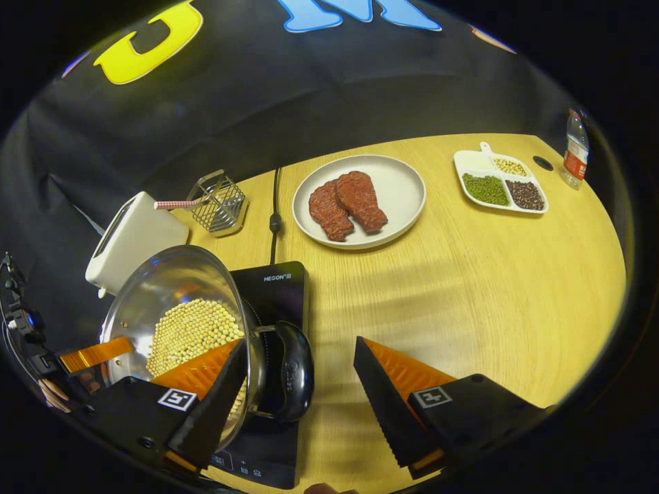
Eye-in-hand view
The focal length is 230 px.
Relative to the camera, the cooktop seen at (279, 291) sits at a depth of 9.0 in.
Relative to the camera, the pot seen at (169, 295) sits at a depth of 8.9 in.
Relative to the camera, the spot at pixel (237, 210) sits at a depth of 15.3 in.
Relative to the camera, the spot at pixel (279, 151) sits at a depth of 18.2 in.
